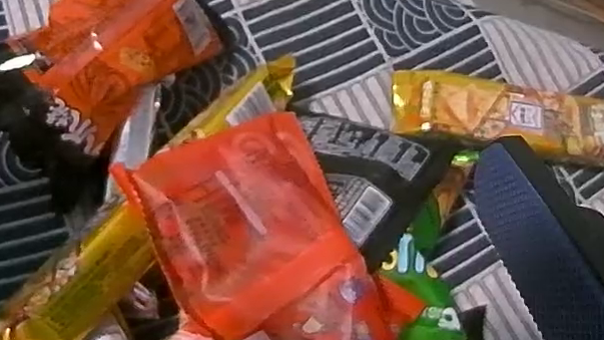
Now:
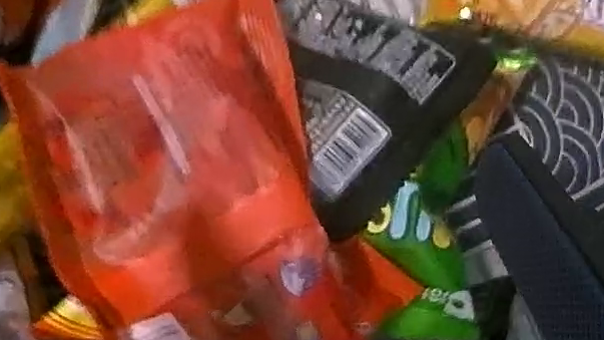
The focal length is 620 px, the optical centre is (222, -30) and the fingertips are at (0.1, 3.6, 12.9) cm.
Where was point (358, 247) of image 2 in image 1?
[379, 279]
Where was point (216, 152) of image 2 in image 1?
[285, 217]
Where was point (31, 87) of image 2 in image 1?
[141, 182]
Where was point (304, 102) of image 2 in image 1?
[330, 186]
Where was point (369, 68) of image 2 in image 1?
[372, 160]
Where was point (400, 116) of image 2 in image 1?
[397, 191]
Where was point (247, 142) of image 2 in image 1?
[306, 210]
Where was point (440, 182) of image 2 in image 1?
[423, 241]
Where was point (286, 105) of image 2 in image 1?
[319, 188]
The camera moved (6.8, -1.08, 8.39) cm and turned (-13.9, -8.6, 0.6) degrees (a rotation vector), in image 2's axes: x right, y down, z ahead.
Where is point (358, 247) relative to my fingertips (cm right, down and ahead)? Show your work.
Same point in image 1: (379, 279)
Lens distortion: too large to triangulate
Estimated depth ≈ 17.9 cm
Right of the camera ≈ 4.3 cm
Down from the camera ≈ 8.7 cm
From the fingertips = (right, down, depth) − fingertips = (4.3, 8.7, 17.9) − (0.1, 3.6, 12.9) = (4.2, 5.1, 5.0) cm
Between the fingers? no
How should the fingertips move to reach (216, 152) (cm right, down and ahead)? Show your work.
Same point in image 1: (285, 217)
Lens distortion: large, but it has little effect on this depth
Corrected for the turn = (285, 217) rotated by (13.9, 8.6, -0.6) degrees = (376, 58)
Disparity in x = 376 − 216 = 160 px
Pixels from centre = 376 − 222 = 154 px
Depth = (focal length × move right − pixels from centre × move ahead) / disparity = (620 × 6.8 − 154 × 8.39) / 160 = (4216 − 1292.06) / 160 = 2923.94 / 160 = 18.3 cm
Right of the camera = (x − centre x) × depth / focal length = (216 − 222) × 18.3 / 620 = -0.2 cm
Down from the camera = (y − centre y) × depth / focal length = (152 − (-30)) × 18.3 / 620 = 5.4 cm
From the fingertips = (right, down, depth) − fingertips = (-0.2, 5.4, 18.3) − (0.1, 3.6, 12.9) = (-0.3, 1.8, 5.4) cm
Between the fingers? no
